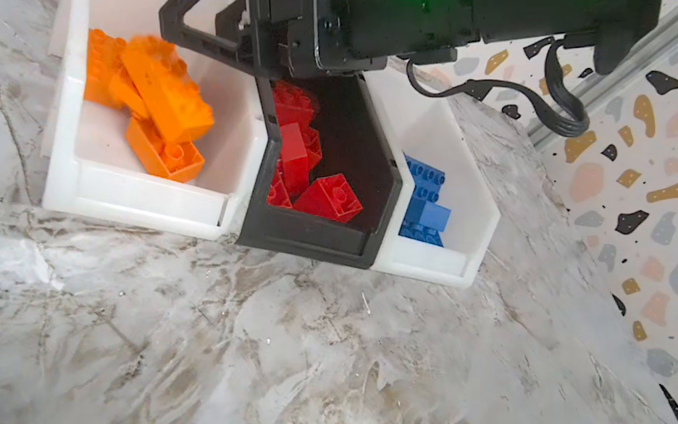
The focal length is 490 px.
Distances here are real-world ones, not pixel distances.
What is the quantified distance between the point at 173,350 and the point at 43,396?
0.250ft

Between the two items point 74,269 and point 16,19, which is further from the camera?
point 16,19

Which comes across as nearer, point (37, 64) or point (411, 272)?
point (37, 64)

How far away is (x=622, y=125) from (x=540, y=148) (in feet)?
0.406

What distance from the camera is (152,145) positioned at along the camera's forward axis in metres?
0.320

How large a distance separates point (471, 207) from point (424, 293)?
83mm

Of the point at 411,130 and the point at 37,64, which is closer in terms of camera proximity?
the point at 37,64

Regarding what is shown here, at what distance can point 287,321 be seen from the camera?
0.341m

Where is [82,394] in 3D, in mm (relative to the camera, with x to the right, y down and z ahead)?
(-131, 87, 222)

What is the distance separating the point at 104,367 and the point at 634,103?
89.3 centimetres

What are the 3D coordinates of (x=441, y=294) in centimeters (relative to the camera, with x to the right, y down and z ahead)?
(9.1, 7.6, 48.7)

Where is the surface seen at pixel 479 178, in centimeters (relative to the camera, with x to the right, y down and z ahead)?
(11.9, -2.4, 47.5)

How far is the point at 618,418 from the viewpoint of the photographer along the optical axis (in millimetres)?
579

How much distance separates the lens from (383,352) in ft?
1.276

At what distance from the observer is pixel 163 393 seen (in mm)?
251

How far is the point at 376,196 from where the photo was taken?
1.270ft

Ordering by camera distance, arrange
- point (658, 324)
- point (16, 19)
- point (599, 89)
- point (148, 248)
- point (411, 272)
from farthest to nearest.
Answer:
point (599, 89) > point (658, 324) > point (411, 272) > point (16, 19) > point (148, 248)

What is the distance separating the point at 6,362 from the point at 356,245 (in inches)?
9.68

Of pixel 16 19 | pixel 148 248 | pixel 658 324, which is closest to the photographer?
pixel 148 248

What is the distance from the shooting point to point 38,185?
26.7cm

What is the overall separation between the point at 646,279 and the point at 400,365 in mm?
573

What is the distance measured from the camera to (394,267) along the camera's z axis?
1.319 ft

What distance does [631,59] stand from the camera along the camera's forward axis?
2.861ft
